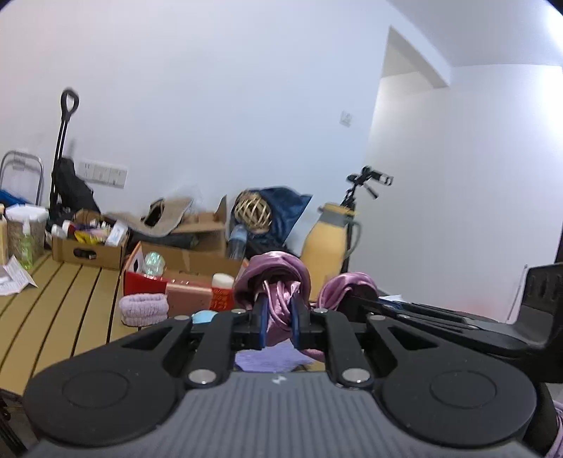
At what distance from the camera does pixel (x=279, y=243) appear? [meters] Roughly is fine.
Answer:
1.26 m
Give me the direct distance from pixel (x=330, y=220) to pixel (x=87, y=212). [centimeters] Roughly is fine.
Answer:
84 cm
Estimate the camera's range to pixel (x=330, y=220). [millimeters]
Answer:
787 mm
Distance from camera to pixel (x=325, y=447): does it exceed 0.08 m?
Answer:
No
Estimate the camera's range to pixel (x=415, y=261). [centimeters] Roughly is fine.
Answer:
215 cm
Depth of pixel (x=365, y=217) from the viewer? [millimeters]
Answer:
2702 mm
